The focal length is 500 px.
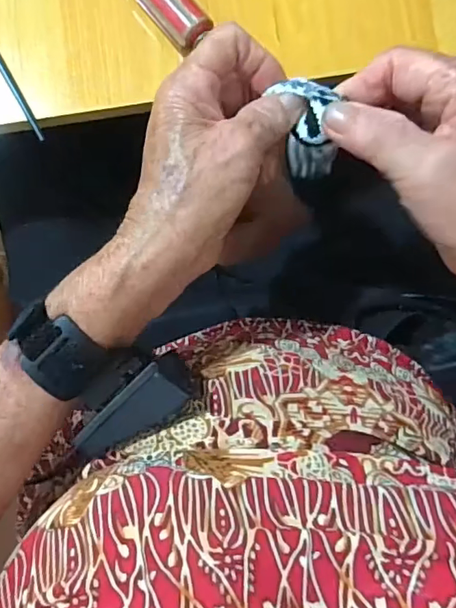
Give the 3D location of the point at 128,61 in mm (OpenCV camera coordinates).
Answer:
(-67, -160, 318)

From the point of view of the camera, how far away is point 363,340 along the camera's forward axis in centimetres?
34.1

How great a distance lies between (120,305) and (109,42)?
198 millimetres

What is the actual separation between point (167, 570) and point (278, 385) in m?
0.115

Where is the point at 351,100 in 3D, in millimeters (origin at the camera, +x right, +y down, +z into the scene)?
(58, -98, 244)

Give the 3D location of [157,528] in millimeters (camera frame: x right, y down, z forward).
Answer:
(-30, 93, 210)

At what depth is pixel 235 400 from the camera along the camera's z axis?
0.276 meters

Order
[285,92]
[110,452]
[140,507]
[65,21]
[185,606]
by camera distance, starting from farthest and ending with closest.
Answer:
[65,21] > [110,452] > [285,92] > [140,507] > [185,606]

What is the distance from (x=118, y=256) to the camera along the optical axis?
22.4cm

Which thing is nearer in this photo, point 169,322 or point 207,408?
point 207,408

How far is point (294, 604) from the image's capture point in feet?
0.646

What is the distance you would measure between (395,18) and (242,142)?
0.179 meters

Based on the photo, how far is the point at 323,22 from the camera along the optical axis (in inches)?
12.70

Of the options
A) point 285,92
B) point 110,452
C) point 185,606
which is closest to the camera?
point 185,606

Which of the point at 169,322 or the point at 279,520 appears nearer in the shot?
the point at 279,520

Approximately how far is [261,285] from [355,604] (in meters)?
0.253

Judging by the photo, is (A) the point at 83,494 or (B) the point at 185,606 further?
(A) the point at 83,494

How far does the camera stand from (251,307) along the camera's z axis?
1.293 ft

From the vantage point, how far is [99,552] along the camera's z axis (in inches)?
8.16

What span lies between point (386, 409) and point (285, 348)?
0.206ft

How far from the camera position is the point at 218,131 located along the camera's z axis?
222 millimetres

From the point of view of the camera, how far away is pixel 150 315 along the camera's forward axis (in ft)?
0.823

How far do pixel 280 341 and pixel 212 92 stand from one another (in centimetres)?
15.0
